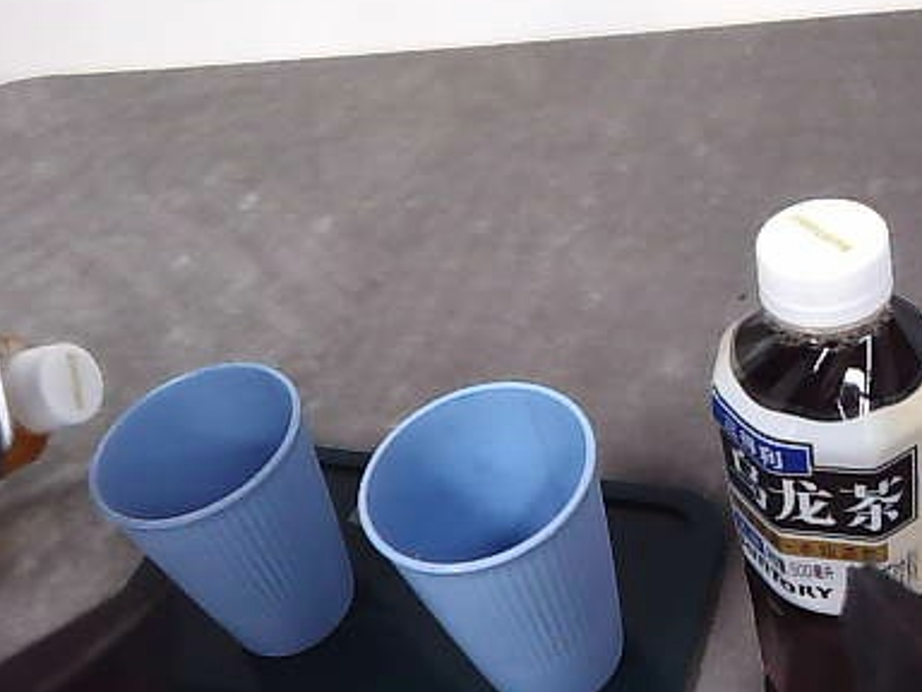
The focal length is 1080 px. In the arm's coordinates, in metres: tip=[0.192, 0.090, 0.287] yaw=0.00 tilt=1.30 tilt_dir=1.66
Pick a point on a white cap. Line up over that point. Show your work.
White cap: at (824, 253)
Going straight down, the gripper lands: below the image
Offset right in the image ≈ 0.057 m
Offset up in the image ≈ 0.131 m
Image right, in the arm's axes = (cos(yaw), sin(yaw)) = (cos(0.00), sin(0.00)) = (1.000, 0.000)
Image up, in the arm's axes = (-sin(yaw), cos(yaw)) = (0.000, 1.000)
Move = offset right * image right + offset up * image up = 0.057 * (1.000, 0.000) + 0.131 * (0.000, 1.000) = (0.057, 0.131) m
Goal = tip + move = (0.192, 0.090) + (0.057, 0.131) = (0.249, 0.221) m
Length of the move = sqrt(0.057^2 + 0.131^2) = 0.143 m
Lined up already (within 0.02 m)? 0.143 >= 0.02, so no
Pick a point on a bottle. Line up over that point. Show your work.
Bottle: at (831, 383)
Going straight down, the gripper lands: below the image
Offset right in the image ≈ 0.053 m
Offset up in the image ≈ 0.119 m
Image right, in the arm's axes = (cos(yaw), sin(yaw)) = (cos(0.00), sin(0.00)) = (1.000, 0.000)
Image up, in the arm's axes = (-sin(yaw), cos(yaw)) = (0.000, 1.000)
Move = offset right * image right + offset up * image up = 0.053 * (1.000, 0.000) + 0.119 * (0.000, 1.000) = (0.053, 0.119) m
Goal = tip + move = (0.192, 0.090) + (0.053, 0.119) = (0.245, 0.209) m
Length of the move = sqrt(0.053^2 + 0.119^2) = 0.130 m
Lined up already (within 0.02 m)? 0.130 >= 0.02, so no
